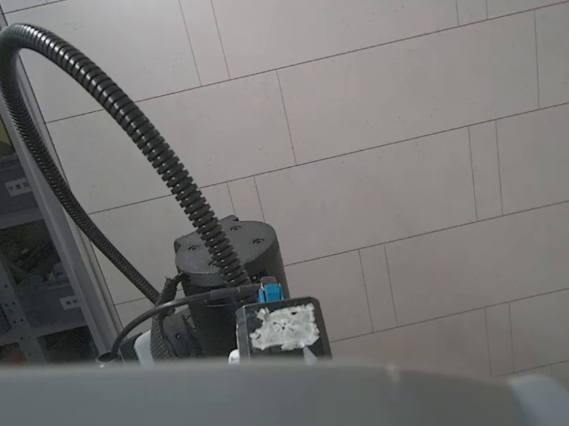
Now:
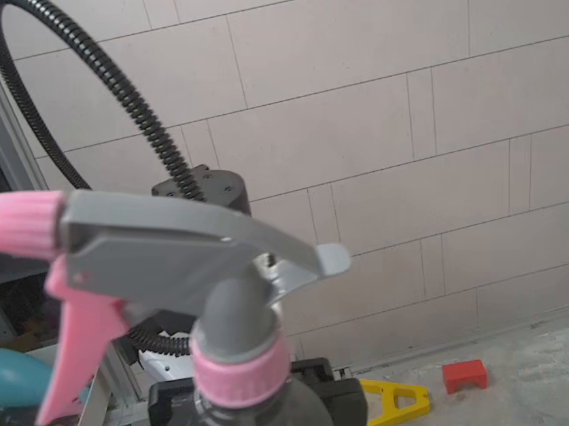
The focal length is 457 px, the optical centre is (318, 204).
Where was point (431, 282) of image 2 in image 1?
[497, 357]
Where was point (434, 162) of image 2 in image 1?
[500, 223]
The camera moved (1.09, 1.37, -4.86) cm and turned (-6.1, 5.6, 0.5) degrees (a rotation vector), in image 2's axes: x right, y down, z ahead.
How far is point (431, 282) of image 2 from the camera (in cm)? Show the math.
Match in image 1: (497, 357)
Lens distortion: small, but non-square pixels can throw off triangulation
Depth by eye ≈ 80.6 cm
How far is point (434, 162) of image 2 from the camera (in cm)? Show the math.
Match in image 1: (500, 223)
Lens distortion: small
Corrected for the turn = (500, 223) rotated by (6.1, -5.6, -0.5) degrees = (450, 173)
Shift in x = 450 - 434 = 16 px
Pixels from centre = 450 - 318 = 132 px
Depth = (focal length * move right - pixels from centre * move ahead) / shift = (457 * 1.09 - 132 * (-4.86)) / 16 = (498.13 - (-641.52)) / 16 = 1139.65 / 16 = 71.2 cm
